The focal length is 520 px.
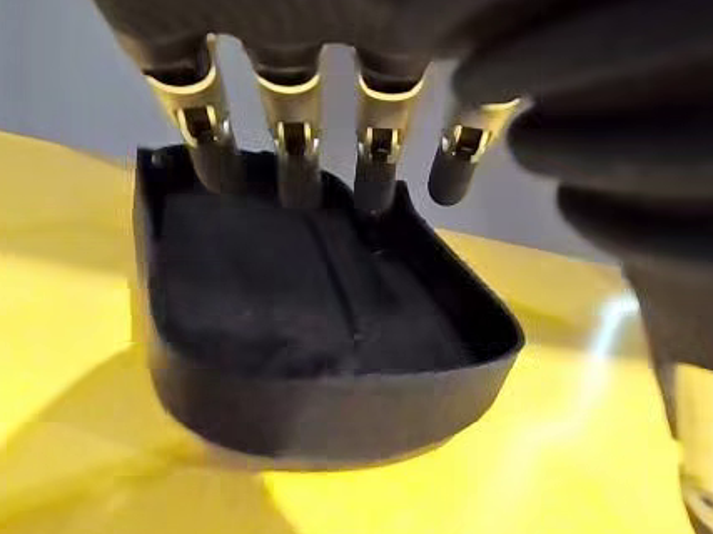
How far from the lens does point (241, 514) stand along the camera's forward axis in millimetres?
141

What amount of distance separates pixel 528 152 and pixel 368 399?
0.077 meters

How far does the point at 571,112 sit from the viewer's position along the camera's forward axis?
0.066 m

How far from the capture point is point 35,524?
12.8cm

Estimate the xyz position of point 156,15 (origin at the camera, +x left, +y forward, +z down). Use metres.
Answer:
(0.029, 0.079, -0.036)

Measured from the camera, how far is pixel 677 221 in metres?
0.067

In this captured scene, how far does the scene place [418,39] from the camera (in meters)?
0.070

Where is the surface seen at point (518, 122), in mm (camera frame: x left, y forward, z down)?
(-22, 76, -20)

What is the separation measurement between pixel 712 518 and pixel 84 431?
0.161 metres

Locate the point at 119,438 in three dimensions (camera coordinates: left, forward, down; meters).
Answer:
(0.074, 0.156, 0.053)

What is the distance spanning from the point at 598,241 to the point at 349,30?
1.82 inches

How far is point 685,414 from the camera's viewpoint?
0.086 meters

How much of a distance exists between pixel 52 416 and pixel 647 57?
6.92 inches

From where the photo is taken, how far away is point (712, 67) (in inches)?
2.11

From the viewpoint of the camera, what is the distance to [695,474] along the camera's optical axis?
0.090 meters

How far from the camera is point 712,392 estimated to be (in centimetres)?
8.0

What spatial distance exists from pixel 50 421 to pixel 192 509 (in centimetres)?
5.6
